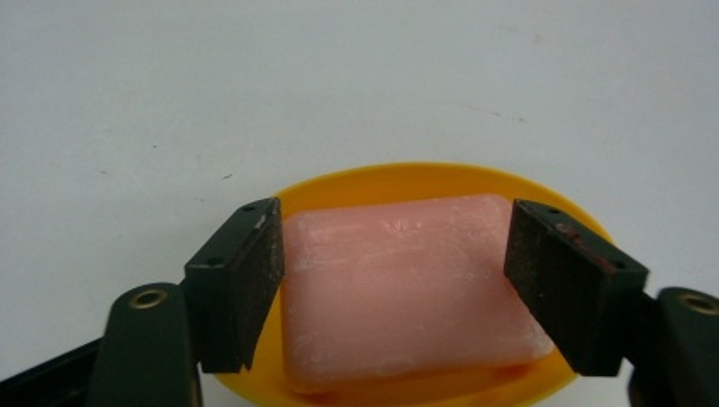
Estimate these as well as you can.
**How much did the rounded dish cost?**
Can't tell from the photo.

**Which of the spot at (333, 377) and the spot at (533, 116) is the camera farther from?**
the spot at (533, 116)

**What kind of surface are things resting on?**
A plain, whitish flat surface.

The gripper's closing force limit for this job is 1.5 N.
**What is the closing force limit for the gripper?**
The closing force limit is 1.5 N.

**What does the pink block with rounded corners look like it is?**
A bar of soap.

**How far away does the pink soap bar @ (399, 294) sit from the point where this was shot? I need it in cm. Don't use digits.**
nine centimetres

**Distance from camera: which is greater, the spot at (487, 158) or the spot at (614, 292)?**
the spot at (487, 158)

